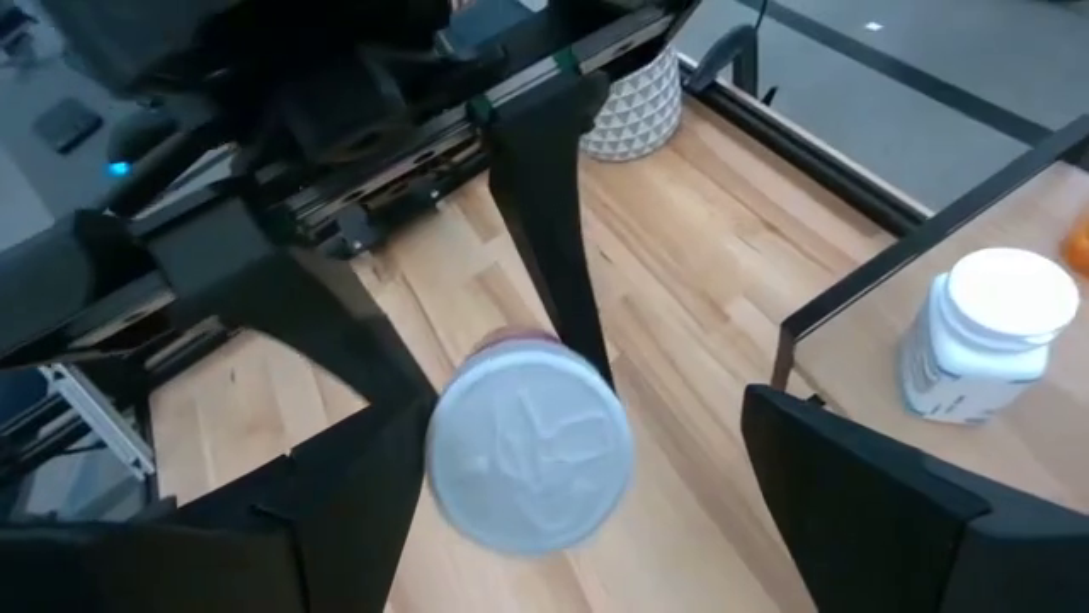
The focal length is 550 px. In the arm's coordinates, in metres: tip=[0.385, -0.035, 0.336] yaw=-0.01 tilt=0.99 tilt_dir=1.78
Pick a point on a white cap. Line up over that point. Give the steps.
White cap: at (531, 453)
Going straight down, the gripper lands at: (593, 404)
Offset right in the picture ≈ -0.010 m
Offset up in the picture ≈ -0.011 m
Picture right, in the arm's axes = (cos(yaw), sin(yaw)) = (cos(-0.01), sin(-0.01)) = (1.000, -0.010)
Picture up, in the arm's axes = (-sin(yaw), cos(yaw)) = (0.010, 1.000)
Move = offset right × picture right + offset up × picture up = -0.010 × (1.000, -0.010) + (-0.011) × (0.010, 1.000) = (-0.010, -0.011) m
Target = tip + move = (0.385, -0.035) + (-0.010, -0.011) = (0.375, -0.046) m
Length of the move = √((-0.010)² + (-0.011)²) = 0.015 m
Lined up already (within 0.02 m)? 0.015 < 0.02, so yes
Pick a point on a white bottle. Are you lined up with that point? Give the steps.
White bottle: at (999, 307)
Going straight down, the gripper lands at: (593, 404)
Offset right in the picture ≈ 0.135 m
Offset up in the picture ≈ 0.071 m
Picture right, in the arm's axes = (cos(yaw), sin(yaw)) = (cos(-0.01), sin(-0.01)) = (1.000, -0.010)
Picture up, in the arm's axes = (-sin(yaw), cos(yaw)) = (0.010, 1.000)
Move = offset right × picture right + offset up × picture up = 0.135 × (1.000, -0.010) + 0.071 × (0.010, 1.000) = (0.136, 0.070) m
Target = tip + move = (0.385, -0.035) + (0.136, 0.070) = (0.521, 0.035) m
Length of the move = √(0.136² + 0.070²) = 0.153 m
Lined up (within 0.02 m)? 0.153 ≥ 0.02, so no
